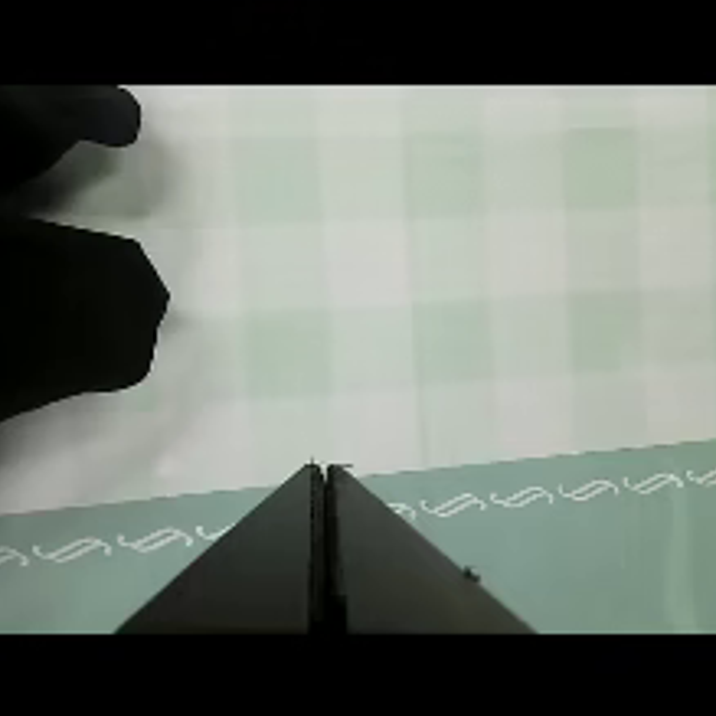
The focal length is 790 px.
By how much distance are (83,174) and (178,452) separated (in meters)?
0.129

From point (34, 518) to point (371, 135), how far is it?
229mm

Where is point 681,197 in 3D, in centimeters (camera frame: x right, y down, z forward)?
(16.2, -8.1, 40.1)

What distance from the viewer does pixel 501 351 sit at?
38.1 centimetres

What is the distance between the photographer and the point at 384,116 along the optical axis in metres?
0.368

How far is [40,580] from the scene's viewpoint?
0.337 meters

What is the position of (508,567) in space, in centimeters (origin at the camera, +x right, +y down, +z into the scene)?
(7.3, 10.2, 38.3)

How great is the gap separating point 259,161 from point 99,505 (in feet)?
0.556

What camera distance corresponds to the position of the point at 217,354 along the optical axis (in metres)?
0.352

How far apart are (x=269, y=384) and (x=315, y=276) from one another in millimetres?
54

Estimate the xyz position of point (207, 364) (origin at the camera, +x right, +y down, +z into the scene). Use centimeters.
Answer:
(-6.8, 0.3, 35.2)

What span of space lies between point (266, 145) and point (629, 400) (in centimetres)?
21.6

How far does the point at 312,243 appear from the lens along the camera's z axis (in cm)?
36.1

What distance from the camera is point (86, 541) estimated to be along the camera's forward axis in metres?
0.341

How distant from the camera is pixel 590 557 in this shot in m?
0.392

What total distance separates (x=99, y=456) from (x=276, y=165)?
0.153 metres

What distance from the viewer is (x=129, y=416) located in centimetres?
34.5

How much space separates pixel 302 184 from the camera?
360 mm
